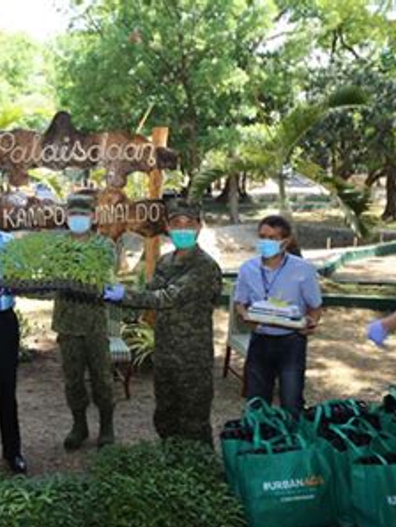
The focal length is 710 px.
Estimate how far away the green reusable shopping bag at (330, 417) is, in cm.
421.5
